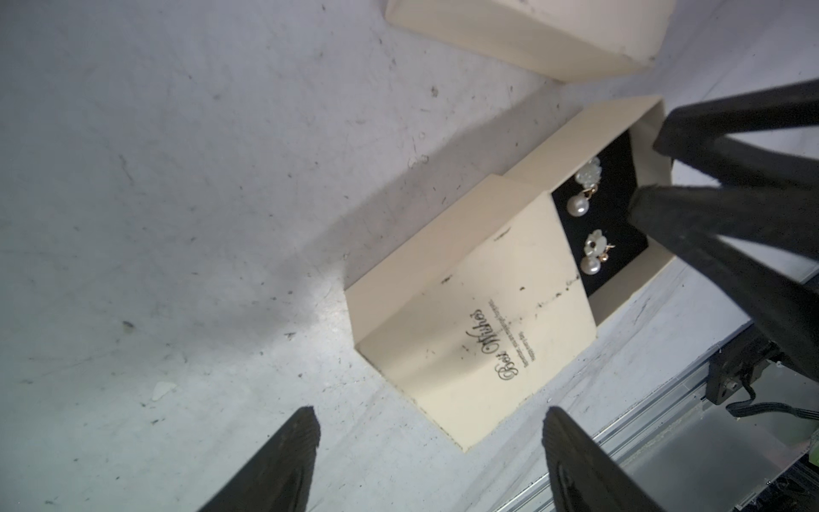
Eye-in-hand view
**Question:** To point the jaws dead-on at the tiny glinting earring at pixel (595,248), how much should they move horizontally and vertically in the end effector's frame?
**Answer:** 7.8 centimetres right; 3.4 centimetres up

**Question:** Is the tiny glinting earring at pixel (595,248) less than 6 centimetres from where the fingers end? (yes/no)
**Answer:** no

